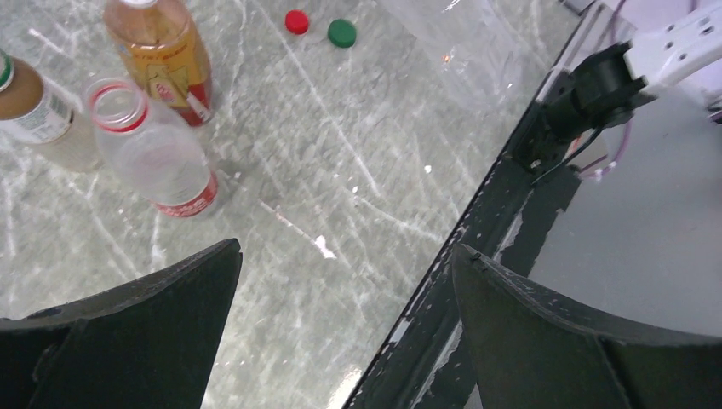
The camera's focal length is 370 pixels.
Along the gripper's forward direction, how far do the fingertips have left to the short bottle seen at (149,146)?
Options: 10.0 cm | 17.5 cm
10.0 cm

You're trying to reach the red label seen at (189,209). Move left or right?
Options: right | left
left

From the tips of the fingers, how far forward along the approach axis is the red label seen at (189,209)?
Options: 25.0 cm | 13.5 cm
13.5 cm

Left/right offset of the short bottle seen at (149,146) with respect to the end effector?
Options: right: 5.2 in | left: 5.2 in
left: 5.2 in

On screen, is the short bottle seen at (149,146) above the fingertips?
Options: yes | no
yes

